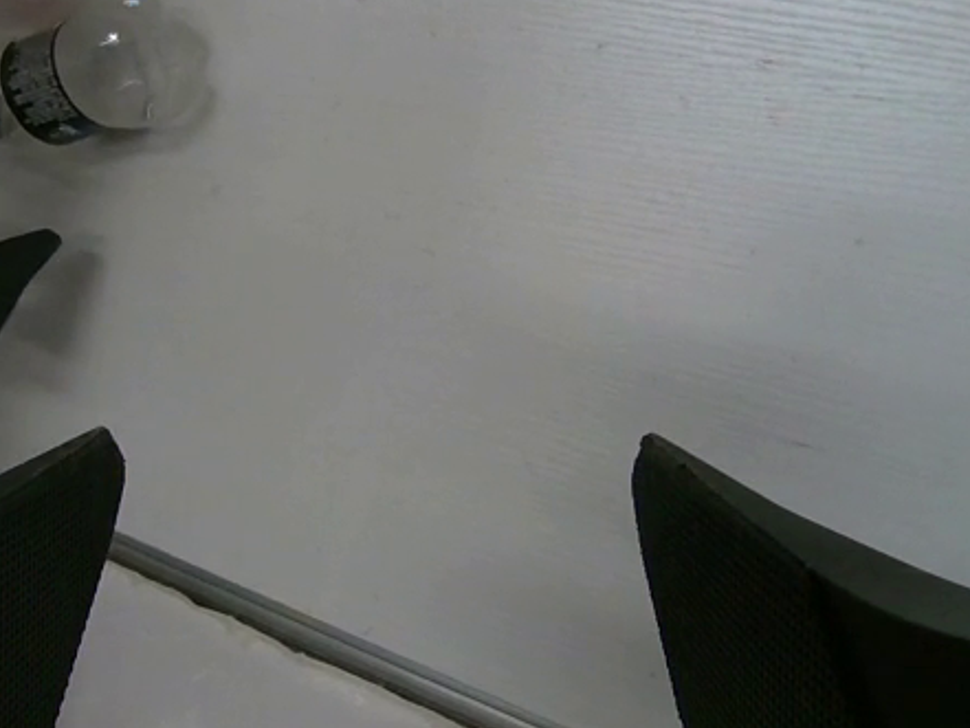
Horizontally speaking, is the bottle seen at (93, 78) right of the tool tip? No
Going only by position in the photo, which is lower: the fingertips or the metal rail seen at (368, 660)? In the photo, the metal rail seen at (368, 660) appears lower than the fingertips.
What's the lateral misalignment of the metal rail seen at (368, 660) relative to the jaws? Best guess: 0.6 inches to the left.
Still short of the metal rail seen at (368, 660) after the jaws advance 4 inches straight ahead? No
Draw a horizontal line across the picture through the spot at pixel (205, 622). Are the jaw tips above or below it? In the picture, the jaw tips are above the spot at pixel (205, 622).
